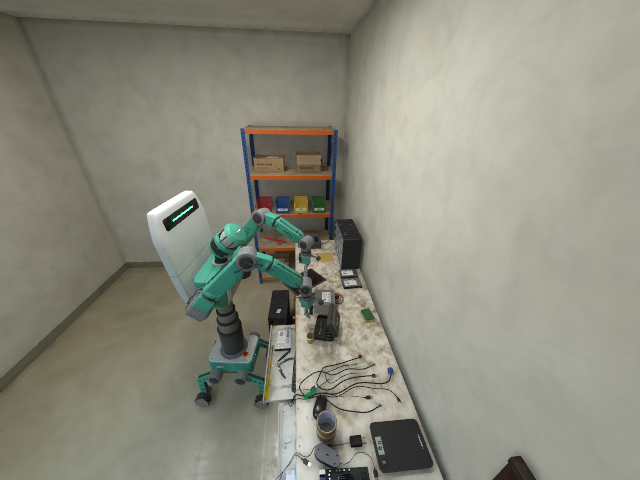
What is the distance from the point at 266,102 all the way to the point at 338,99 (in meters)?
0.757

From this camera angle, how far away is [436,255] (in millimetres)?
961

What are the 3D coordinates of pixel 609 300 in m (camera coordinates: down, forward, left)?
(0.108, 0.428, -0.516)

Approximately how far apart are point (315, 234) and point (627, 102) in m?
2.749

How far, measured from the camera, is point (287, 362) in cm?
142.6

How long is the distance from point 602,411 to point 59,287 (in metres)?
3.605

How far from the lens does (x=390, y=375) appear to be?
1263mm

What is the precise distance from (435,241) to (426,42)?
824 mm

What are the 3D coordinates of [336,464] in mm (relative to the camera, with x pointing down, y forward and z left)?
(868, 929, -64)

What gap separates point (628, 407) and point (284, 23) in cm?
280.7

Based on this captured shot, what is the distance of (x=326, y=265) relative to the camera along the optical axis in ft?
7.029

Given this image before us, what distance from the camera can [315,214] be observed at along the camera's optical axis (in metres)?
2.661

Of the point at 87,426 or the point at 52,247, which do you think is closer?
the point at 87,426

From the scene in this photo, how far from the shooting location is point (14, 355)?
196.0cm

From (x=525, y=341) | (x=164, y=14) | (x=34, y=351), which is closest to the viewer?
(x=525, y=341)

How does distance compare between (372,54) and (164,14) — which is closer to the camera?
(372,54)

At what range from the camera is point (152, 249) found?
10.478ft

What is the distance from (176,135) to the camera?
2.572 metres

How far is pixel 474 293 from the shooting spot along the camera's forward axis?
758 millimetres

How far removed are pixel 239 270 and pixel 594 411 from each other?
3.734 feet

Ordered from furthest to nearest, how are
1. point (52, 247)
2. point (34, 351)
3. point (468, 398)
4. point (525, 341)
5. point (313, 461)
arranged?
1. point (52, 247)
2. point (34, 351)
3. point (313, 461)
4. point (468, 398)
5. point (525, 341)

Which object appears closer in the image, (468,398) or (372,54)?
(468,398)

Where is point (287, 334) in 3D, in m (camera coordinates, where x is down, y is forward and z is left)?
(0.618, 1.570, 0.212)
